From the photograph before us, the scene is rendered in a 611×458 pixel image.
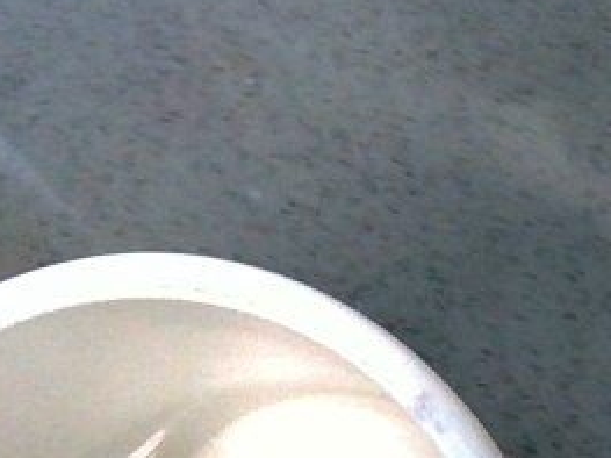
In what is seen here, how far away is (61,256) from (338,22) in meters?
0.112

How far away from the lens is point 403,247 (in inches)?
10.47

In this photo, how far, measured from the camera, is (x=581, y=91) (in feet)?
0.898

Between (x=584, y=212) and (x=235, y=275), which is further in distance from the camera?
(x=584, y=212)

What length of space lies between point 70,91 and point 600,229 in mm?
175

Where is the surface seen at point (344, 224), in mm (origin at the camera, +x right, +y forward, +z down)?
(12, 273, -1)

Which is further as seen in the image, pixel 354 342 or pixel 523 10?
pixel 523 10

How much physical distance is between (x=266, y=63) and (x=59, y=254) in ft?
0.285

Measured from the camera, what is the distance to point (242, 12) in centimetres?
31.5

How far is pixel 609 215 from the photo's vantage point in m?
0.255

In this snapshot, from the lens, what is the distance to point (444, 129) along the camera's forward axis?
0.279 m

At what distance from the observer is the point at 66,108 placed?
1.035 feet

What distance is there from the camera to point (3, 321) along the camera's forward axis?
110 mm

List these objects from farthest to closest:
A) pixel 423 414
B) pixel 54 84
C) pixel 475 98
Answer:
pixel 54 84
pixel 475 98
pixel 423 414

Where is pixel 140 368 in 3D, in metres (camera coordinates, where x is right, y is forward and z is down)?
(-0.023, 0.134, 0.020)

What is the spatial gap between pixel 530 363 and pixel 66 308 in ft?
0.531

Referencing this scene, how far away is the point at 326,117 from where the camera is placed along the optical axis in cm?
29.1

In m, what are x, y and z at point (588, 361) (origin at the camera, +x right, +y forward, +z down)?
(0.076, 0.239, 0.035)

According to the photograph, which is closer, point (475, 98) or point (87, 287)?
point (87, 287)

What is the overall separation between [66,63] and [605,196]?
0.180 meters

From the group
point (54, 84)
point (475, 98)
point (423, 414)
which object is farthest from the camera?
point (54, 84)

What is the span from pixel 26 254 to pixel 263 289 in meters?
0.211

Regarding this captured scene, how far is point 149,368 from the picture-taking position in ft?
0.441
